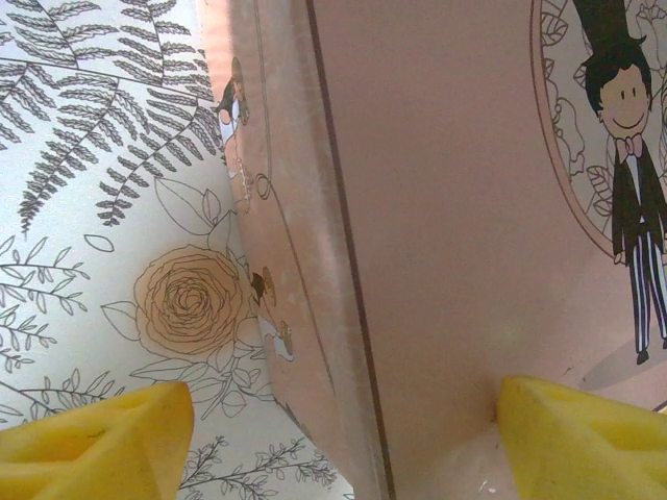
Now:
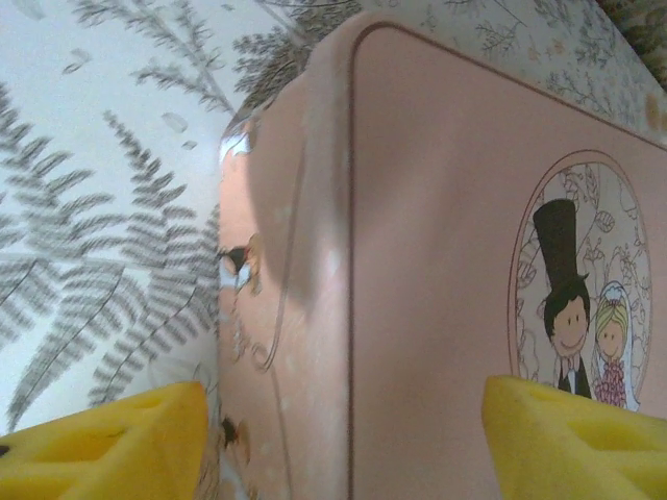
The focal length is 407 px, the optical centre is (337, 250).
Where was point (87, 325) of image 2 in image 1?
[87, 136]
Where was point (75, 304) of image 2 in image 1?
[73, 113]
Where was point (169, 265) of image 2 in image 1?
[167, 82]
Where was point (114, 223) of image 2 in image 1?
[104, 32]
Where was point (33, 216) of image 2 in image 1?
[19, 18]
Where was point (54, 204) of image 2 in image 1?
[40, 7]
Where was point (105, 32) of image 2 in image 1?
out of view
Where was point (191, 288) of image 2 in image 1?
[192, 108]
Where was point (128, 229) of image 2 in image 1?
[120, 40]
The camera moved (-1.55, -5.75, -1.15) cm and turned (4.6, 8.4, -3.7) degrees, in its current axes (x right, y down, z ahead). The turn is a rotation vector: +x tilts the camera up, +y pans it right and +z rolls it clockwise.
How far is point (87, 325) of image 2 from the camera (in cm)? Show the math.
In image 1: (87, 136)
Lens distortion: small
With the camera's turn undone = (87, 136) rotated by (-4.6, -8.4, 3.7) degrees = (11, 141)
Disparity in y = 141 − 325 = -184 px
Pixels from centre = 141 − 250 = -109 px
Depth = (focal length × move down − pixels from centre × move ahead) ÷ disparity = (407 × (-5.75) − (-109) × (-1.15)) ÷ (-184) = (-2340.25 − 125.35) ÷ (-184) = -2465.6 ÷ (-184) = 13.4 cm
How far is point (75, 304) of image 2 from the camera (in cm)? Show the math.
In image 1: (73, 113)
Lens distortion: small
With the camera's turn undone = (73, 113) rotated by (-4.6, -8.4, 3.7) degrees = (-3, 115)
Disparity in y = 115 − 304 = -189 px
Pixels from centre = 115 − 250 = -135 px
Depth = (focal length × move down − pixels from centre × move ahead) ÷ disparity = (407 × (-5.75) − (-135) × (-1.15)) ÷ (-189) = (-2340.25 − 155.25) ÷ (-189) = -2495.5 ÷ (-189) = 13.2 cm
